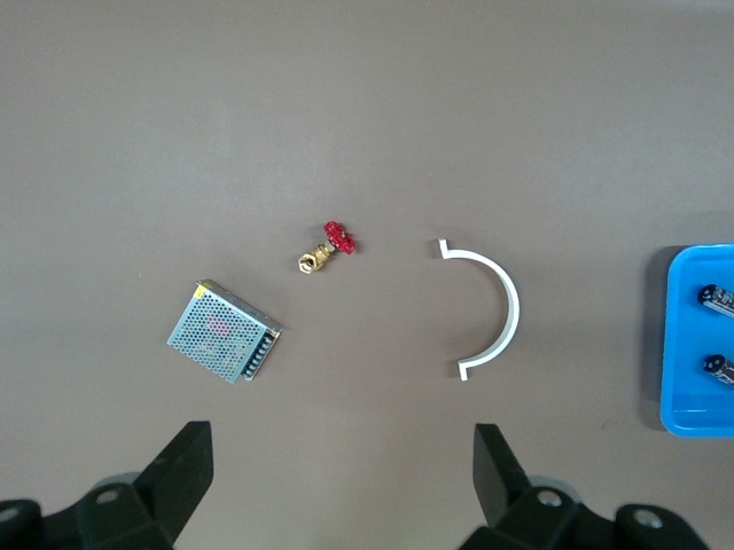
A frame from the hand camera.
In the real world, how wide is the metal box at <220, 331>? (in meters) Probably around 0.127 m.
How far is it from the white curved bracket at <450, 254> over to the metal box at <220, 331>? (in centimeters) Best guess: 33.1 cm.
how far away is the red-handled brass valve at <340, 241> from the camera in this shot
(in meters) It's about 0.576 m away.
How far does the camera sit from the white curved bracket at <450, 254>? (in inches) The camera is 23.3 in from the white curved bracket at <450, 254>.
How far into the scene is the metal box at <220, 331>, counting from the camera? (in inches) Approximately 24.2 in.
